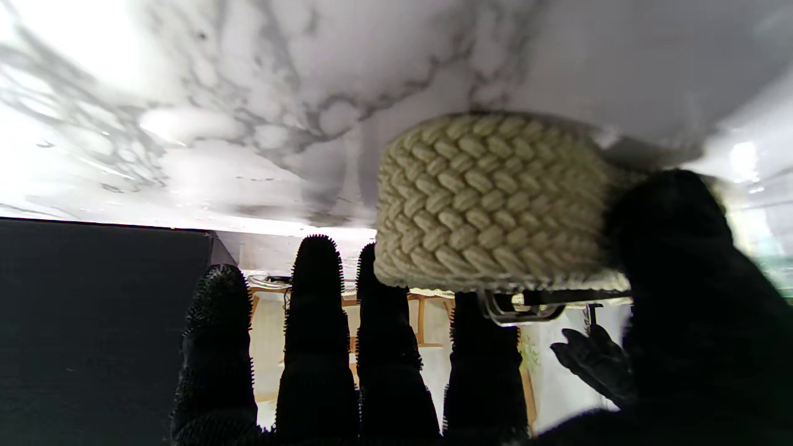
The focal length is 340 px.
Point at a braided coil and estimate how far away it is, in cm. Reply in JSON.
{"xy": [499, 186], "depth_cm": 6.0}
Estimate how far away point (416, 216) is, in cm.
6.5
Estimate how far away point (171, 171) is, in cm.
9.6
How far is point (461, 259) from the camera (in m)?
0.06
